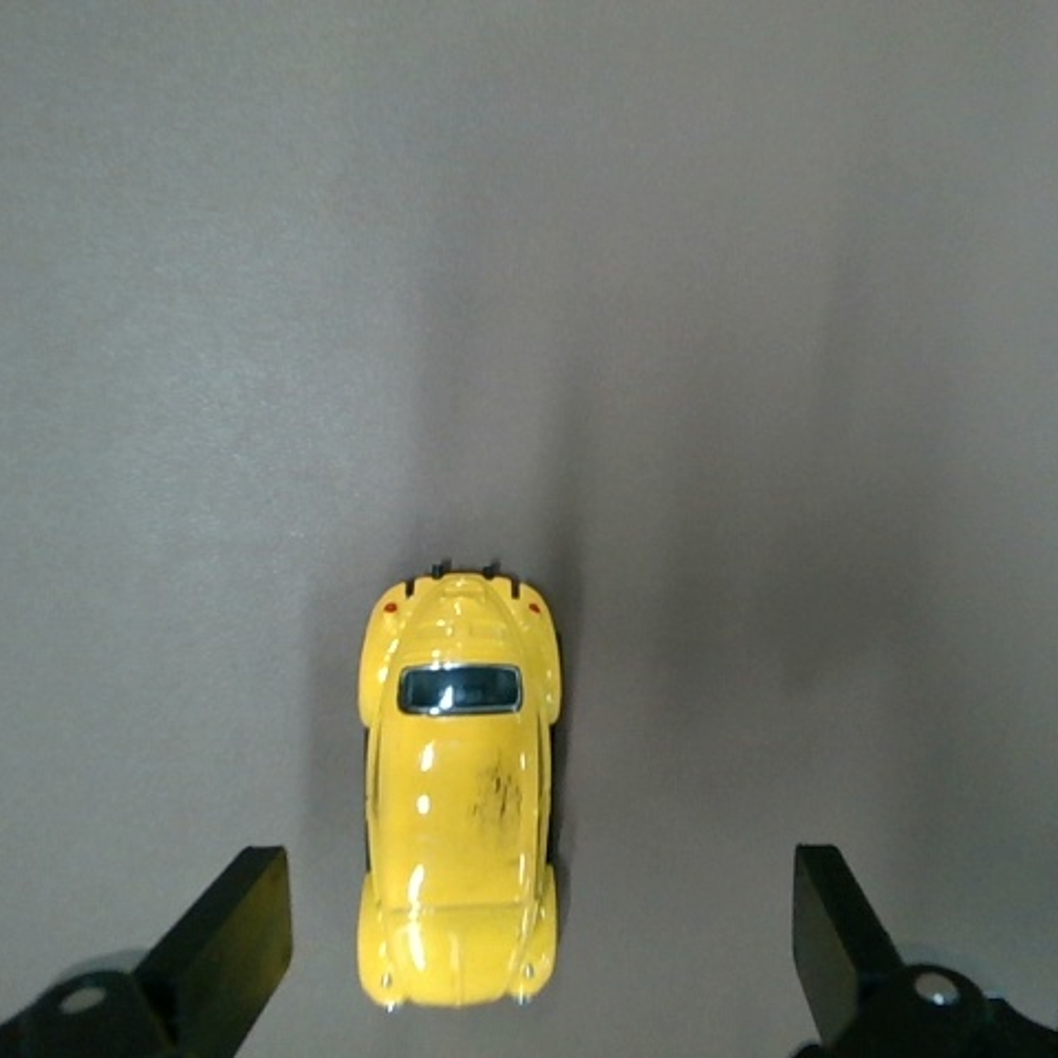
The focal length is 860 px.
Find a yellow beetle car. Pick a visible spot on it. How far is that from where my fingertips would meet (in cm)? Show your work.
Where the fingertips would meet: at (543, 861), depth ≈ 16.4 cm
Yellow beetle car: at (461, 655), depth ≈ 17.8 cm
Ahead = object depth - fingertip depth = 17.8 - 16.4 = 1.4 cm
Right of the fingertips ≈ -1.8 cm
Down from the fingertips ≈ -3.8 cm
Total distance = √(ahead² + right² + down²) = √(1.4² + (-1.8)² + (-3.8)²) = 4.4 cm
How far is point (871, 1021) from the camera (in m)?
0.098
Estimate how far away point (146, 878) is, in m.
0.206
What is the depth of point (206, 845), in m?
0.208
